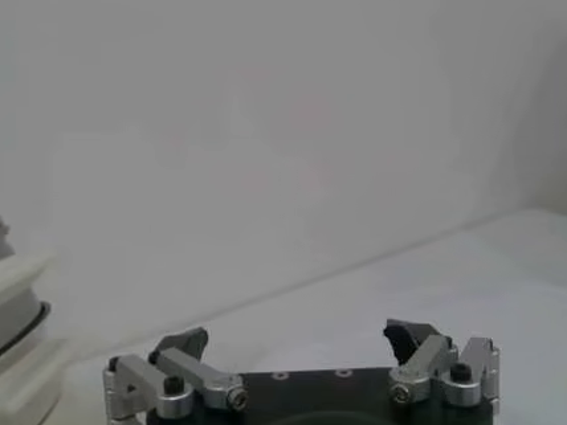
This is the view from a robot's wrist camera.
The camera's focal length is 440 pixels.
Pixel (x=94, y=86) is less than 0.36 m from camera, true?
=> no
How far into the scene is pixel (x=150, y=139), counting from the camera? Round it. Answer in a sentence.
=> I'd say 0.57 m.
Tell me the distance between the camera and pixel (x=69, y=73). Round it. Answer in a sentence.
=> Its depth is about 0.56 m.
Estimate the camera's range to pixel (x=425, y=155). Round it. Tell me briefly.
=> Roughly 0.58 m.
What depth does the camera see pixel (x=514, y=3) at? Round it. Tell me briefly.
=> Somewhere near 0.54 m.
